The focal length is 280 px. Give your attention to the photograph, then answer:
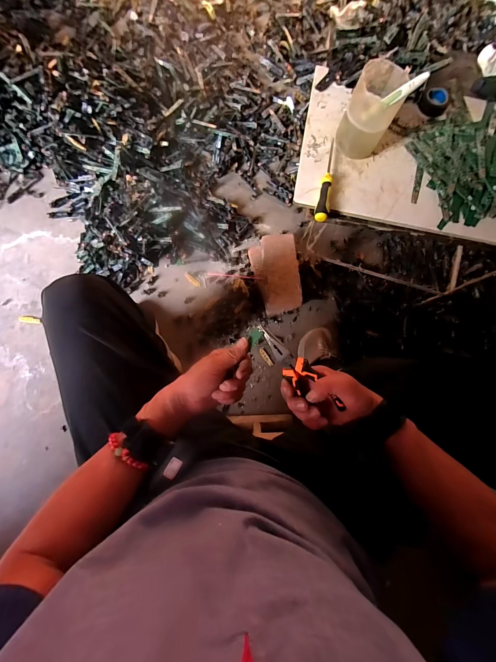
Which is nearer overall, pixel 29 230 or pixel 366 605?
pixel 366 605

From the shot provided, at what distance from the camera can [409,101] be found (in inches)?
19.75

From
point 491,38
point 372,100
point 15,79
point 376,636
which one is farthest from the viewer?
point 491,38

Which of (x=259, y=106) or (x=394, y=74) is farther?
(x=259, y=106)

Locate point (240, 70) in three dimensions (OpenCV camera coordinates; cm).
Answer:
(-2.6, -91.1, 97.0)

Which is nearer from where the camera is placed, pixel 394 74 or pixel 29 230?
pixel 394 74

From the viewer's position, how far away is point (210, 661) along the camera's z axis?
0.182 m

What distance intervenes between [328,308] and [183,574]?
77.7 cm

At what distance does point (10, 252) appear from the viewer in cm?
85.5

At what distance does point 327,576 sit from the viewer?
253 millimetres

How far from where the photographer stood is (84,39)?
964mm

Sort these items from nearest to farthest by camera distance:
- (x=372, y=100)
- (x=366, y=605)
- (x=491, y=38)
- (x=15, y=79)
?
(x=366, y=605)
(x=372, y=100)
(x=15, y=79)
(x=491, y=38)

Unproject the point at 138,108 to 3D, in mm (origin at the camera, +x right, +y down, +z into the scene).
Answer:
(-334, -678, 846)

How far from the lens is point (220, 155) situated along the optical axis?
0.908 metres

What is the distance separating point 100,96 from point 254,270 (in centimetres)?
66.1

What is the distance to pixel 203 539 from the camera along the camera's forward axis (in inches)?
10.55

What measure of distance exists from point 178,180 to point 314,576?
1.010 metres

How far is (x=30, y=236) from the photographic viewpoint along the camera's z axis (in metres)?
0.865

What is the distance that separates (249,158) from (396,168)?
605mm

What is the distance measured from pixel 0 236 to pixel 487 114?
1266mm

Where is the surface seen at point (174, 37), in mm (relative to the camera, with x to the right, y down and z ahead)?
(-258, -1029, 972)

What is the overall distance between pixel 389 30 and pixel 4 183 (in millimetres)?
1092

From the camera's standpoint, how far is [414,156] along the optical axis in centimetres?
49.1
